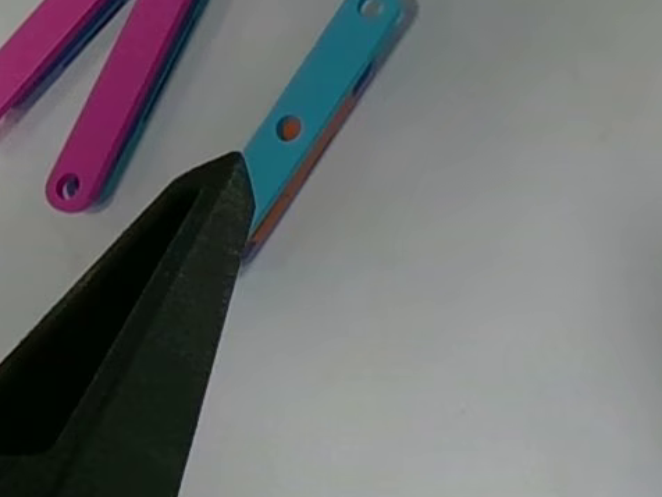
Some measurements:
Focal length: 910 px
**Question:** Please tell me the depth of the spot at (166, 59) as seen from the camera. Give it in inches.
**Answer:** Close to 13.6 inches.

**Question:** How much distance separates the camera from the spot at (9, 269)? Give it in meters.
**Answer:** Roughly 0.362 meters from the viewpoint.

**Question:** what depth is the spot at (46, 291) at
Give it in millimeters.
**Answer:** Roughly 353 millimeters from the viewpoint.

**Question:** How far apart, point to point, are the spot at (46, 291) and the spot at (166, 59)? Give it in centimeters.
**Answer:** It's about 9.3 centimeters.

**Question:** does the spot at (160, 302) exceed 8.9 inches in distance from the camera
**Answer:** Nope.

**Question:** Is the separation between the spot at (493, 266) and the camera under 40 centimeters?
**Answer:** Yep.

